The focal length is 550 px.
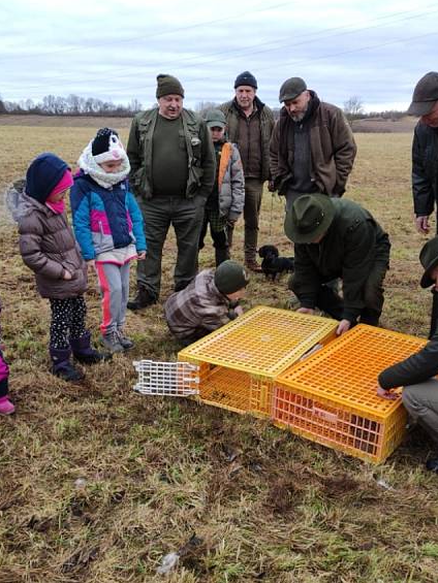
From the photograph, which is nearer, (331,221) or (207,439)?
(207,439)

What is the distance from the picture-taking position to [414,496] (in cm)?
299

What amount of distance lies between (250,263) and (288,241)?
1.98 meters

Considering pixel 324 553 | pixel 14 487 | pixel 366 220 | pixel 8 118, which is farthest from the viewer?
pixel 8 118

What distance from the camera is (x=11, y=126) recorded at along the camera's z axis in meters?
47.8

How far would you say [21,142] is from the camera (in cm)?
2795

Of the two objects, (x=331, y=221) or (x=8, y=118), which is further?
(x=8, y=118)

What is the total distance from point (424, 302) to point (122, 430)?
384 centimetres

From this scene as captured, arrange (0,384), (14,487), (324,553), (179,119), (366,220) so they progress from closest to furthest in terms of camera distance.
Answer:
(324,553) < (14,487) < (0,384) < (366,220) < (179,119)

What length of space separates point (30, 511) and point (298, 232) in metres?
2.63

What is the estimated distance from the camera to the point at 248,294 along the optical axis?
20.7 ft

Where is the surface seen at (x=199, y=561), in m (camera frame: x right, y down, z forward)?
(-0.09, 1.31, 2.61)

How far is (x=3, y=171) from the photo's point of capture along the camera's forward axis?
52.8 feet

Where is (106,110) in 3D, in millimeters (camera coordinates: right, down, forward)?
(-12792, -20654, 65287)

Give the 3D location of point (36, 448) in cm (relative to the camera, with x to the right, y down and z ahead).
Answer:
(-114, 98, 345)

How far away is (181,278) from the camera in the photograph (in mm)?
6017

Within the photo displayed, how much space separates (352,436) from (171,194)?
323 cm

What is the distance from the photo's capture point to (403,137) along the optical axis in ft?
150

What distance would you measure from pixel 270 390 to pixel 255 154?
153 inches

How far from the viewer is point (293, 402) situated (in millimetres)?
3526

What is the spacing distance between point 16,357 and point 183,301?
1495mm

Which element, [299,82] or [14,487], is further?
[299,82]

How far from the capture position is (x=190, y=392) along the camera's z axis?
12.9 ft
